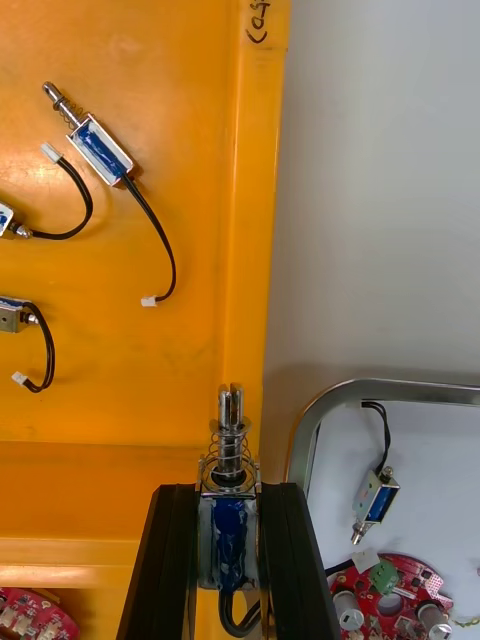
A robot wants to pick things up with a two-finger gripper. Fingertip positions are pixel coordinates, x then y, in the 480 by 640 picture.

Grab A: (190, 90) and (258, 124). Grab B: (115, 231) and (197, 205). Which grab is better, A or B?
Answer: B

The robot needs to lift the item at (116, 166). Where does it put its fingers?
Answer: [[121, 248], [181, 168]]

